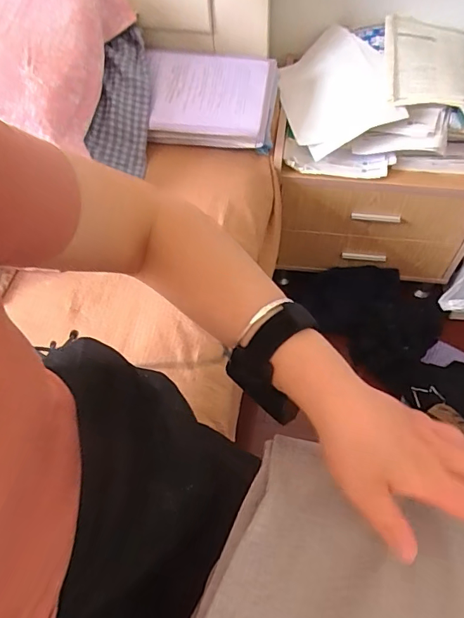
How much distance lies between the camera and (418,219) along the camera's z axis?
1.02 m

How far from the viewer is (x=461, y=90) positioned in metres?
0.89

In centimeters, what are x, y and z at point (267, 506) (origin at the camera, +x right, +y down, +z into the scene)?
(2.6, 14.5, 32.5)

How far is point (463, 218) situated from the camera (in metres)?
0.99

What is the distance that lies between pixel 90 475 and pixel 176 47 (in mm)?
942

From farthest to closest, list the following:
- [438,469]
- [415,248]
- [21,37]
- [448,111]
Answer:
[415,248] > [448,111] > [21,37] > [438,469]

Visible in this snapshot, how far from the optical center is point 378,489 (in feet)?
0.95

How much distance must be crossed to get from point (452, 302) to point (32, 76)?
997 millimetres

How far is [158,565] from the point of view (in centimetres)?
35.9

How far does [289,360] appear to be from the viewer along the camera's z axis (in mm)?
308

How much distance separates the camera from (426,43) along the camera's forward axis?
3.206ft

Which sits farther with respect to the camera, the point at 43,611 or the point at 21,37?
the point at 21,37

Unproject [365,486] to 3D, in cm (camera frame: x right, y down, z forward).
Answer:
(9.0, 11.9, 29.3)

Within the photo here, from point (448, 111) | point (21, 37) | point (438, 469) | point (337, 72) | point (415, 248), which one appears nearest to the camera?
point (438, 469)

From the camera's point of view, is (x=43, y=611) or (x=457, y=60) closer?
(x=43, y=611)

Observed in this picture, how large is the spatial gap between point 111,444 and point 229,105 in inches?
31.80

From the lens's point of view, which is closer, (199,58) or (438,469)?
(438,469)

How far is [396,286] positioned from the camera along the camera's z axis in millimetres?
1198

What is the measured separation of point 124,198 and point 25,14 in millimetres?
695

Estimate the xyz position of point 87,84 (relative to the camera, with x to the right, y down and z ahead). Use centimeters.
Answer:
(-26.6, -41.4, 81.7)

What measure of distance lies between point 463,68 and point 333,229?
44.7 centimetres

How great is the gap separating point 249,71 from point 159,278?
0.79 meters

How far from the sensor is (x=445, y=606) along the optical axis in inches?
12.02
